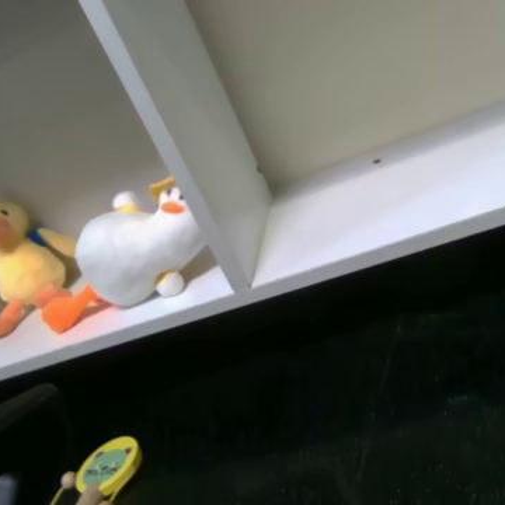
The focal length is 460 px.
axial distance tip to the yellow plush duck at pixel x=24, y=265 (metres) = 0.310
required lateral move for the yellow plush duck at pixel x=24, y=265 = left
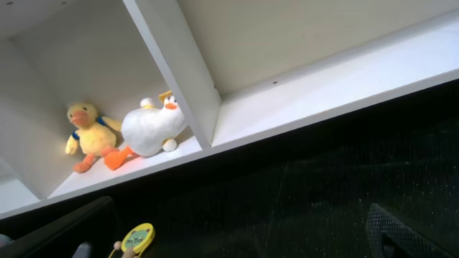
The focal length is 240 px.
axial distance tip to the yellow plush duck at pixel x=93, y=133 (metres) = 0.312
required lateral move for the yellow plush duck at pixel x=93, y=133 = left
